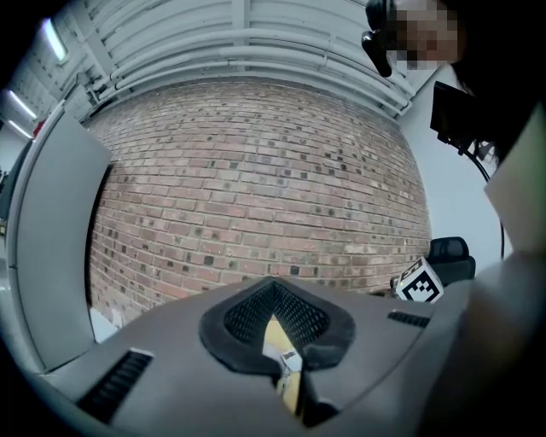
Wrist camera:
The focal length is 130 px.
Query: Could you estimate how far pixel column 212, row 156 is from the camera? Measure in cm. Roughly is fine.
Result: Looking through the camera, pixel column 212, row 156 is about 63 cm away.
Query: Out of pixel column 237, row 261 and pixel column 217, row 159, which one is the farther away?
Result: As for pixel column 237, row 261 and pixel column 217, row 159, the farther away is pixel column 217, row 159.
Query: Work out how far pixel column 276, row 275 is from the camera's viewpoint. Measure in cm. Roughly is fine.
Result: Pixel column 276, row 275 lies at roughly 53 cm from the camera.
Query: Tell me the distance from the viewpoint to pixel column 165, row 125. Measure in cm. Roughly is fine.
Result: Pixel column 165, row 125 has a depth from the camera of 66 cm.
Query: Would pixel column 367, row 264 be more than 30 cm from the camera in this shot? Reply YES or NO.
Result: YES
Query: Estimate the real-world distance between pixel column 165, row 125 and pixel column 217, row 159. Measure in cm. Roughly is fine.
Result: Pixel column 165, row 125 and pixel column 217, row 159 sit about 60 cm from each other.
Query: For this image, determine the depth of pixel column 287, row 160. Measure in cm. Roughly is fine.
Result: From the lens, pixel column 287, row 160 is about 66 cm away.
